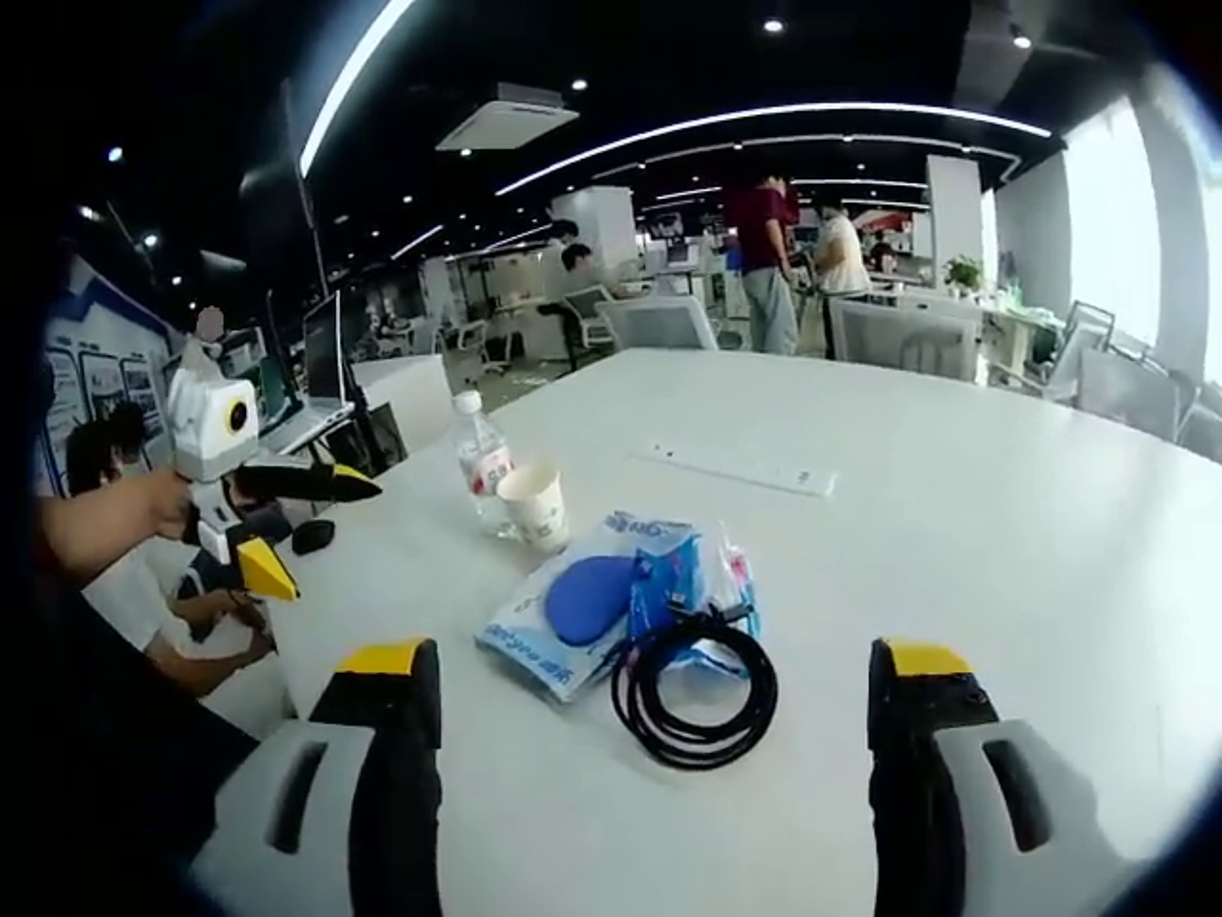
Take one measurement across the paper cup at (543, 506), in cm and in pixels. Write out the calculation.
Real size ≈ 6.3 cm
Endpoints: (511, 522), (563, 497)
Size in pixels = √((563 - 511)² + (522 - 497)²) = 58 px
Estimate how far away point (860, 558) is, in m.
0.367
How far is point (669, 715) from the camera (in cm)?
23.9
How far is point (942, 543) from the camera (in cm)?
35.6
